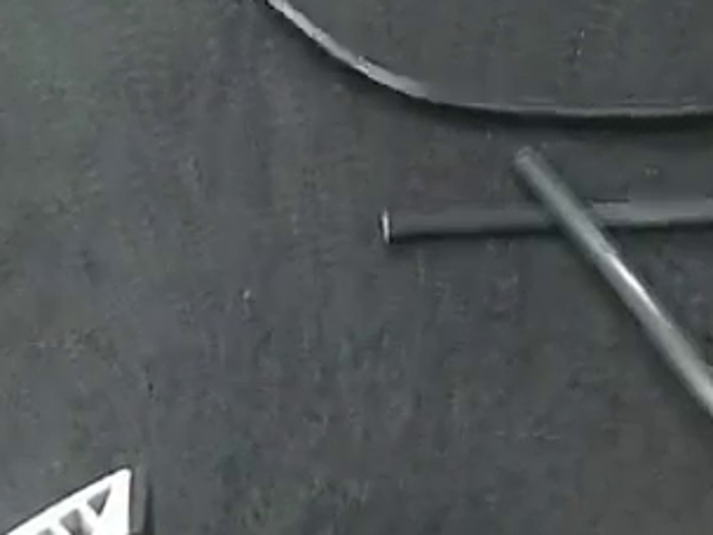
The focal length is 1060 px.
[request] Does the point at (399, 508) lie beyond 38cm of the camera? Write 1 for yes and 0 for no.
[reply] 0
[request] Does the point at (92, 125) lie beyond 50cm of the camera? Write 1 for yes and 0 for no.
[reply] 0
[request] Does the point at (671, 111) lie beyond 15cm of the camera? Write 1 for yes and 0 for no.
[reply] 1
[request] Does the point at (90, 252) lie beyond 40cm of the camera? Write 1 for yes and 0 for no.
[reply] 0
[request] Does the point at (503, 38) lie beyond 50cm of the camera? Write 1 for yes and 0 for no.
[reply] 0
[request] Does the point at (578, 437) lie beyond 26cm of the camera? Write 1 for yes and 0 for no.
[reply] 0
